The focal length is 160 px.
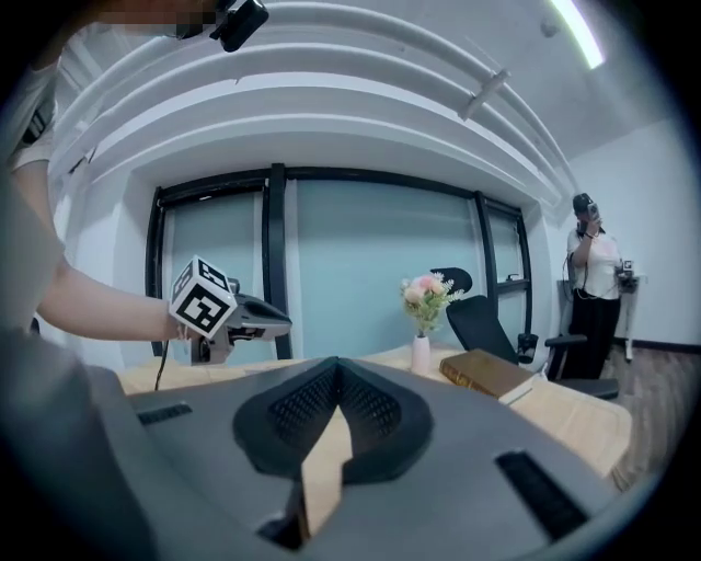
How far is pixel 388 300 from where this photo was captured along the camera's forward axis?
3.340ft

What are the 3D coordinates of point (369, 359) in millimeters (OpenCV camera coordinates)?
(90, 296, 572)

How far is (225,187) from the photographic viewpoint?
775 millimetres

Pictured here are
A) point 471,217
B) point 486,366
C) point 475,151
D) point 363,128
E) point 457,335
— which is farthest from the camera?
point 471,217

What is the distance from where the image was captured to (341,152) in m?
0.801

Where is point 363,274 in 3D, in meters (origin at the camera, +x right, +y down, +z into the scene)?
(0.107, -0.034, 0.996)

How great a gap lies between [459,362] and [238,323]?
52.8 centimetres

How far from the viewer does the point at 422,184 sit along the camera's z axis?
1.062 metres

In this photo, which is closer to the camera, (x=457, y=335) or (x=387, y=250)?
(x=457, y=335)

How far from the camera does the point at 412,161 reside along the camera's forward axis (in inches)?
34.21

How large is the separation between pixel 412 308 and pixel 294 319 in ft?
2.243

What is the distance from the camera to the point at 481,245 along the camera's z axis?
3.809 ft

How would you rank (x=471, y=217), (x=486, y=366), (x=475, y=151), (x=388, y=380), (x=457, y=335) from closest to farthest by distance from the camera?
1. (x=388, y=380)
2. (x=486, y=366)
3. (x=457, y=335)
4. (x=475, y=151)
5. (x=471, y=217)

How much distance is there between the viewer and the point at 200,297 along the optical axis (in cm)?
15.9

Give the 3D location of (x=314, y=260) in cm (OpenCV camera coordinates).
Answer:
(-17.8, -11.6, 95.0)

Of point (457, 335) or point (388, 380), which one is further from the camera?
point (457, 335)

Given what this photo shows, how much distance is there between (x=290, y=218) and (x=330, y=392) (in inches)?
39.17

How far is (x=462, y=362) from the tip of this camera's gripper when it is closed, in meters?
0.463

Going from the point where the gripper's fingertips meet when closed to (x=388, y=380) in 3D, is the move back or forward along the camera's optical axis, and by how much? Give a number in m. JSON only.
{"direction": "back", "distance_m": 0.030}

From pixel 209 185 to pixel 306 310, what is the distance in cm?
98.7

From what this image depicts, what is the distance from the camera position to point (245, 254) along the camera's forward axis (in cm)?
88.3

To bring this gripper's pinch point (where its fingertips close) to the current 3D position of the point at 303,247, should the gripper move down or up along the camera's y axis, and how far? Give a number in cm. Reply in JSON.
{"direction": "up", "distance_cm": 24.7}

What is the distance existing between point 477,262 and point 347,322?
3.910 ft

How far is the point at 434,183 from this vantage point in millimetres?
1078

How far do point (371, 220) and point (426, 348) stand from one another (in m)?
0.839

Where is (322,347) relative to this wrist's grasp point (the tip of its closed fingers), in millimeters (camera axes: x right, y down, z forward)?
(-128, 350, 828)

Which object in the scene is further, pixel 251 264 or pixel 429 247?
pixel 429 247
